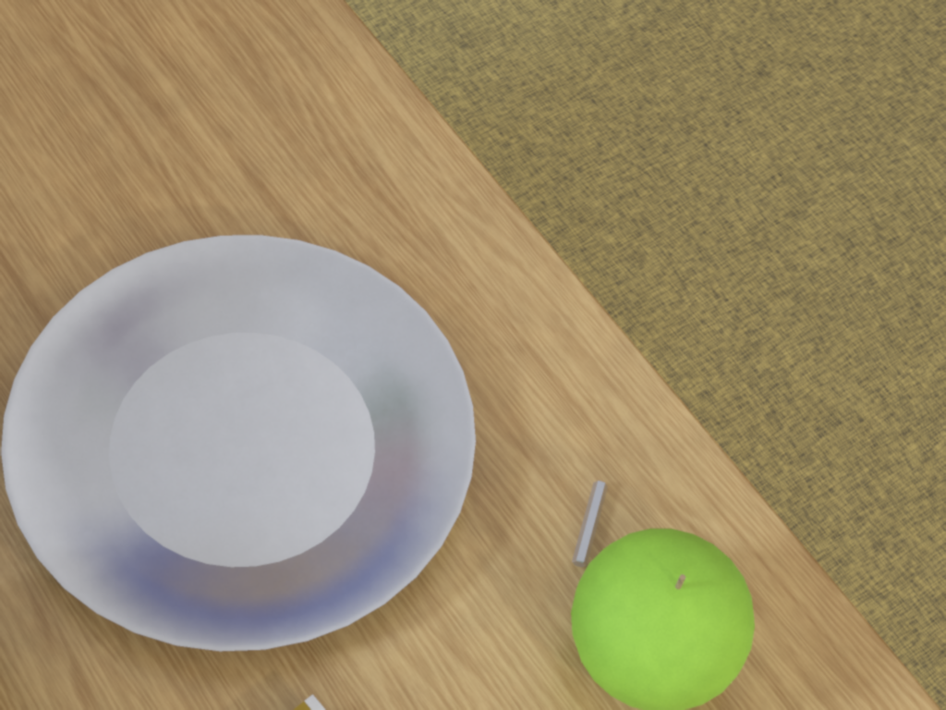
From where the picture was taken, the spot at (x=874, y=54) is about 1.8 m away.
From where the picture was taken, the plate at (x=238, y=443) is about 0.8 m away.
From where the picture was taken, the spot at (x=915, y=196) is about 1.7 m away.
Between the spot at (x=895, y=410) and the plate at (x=238, y=443), the distance is 0.9 m.
From the camera's viewpoint, the farther of the spot at (x=933, y=15) and the spot at (x=210, y=670) is the spot at (x=933, y=15).
The depth of the spot at (x=233, y=43) is 0.9 m.
The distance from the spot at (x=933, y=15) to the spot at (x=233, y=43) is 1.1 m.
The spot at (x=211, y=560) appears at a camera distance of 0.8 m.
